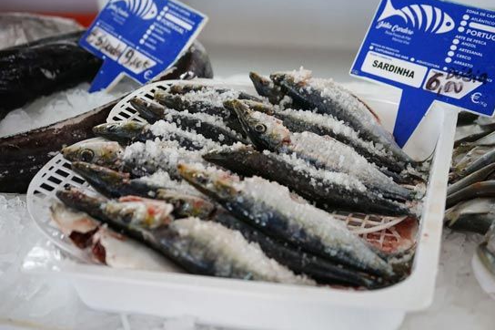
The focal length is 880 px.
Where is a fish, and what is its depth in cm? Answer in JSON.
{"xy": [194, 243], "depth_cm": 56.6}
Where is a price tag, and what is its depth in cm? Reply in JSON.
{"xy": [439, 55], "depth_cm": 72.7}
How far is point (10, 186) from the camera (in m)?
0.734
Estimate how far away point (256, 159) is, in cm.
63.8
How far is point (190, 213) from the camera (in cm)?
59.0
